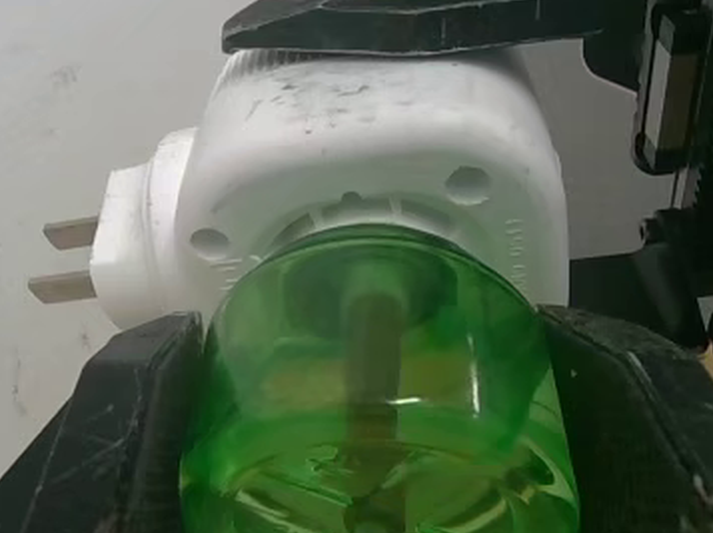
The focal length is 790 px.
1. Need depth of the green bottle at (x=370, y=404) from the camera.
about 7.7 centimetres
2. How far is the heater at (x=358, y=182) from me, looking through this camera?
about 9.3 centimetres
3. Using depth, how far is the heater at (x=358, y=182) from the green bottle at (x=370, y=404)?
about 2.8 centimetres
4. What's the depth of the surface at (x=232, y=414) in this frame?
about 8.1 centimetres
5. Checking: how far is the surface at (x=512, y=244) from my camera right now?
about 9.8 centimetres
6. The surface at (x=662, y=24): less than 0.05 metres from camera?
no
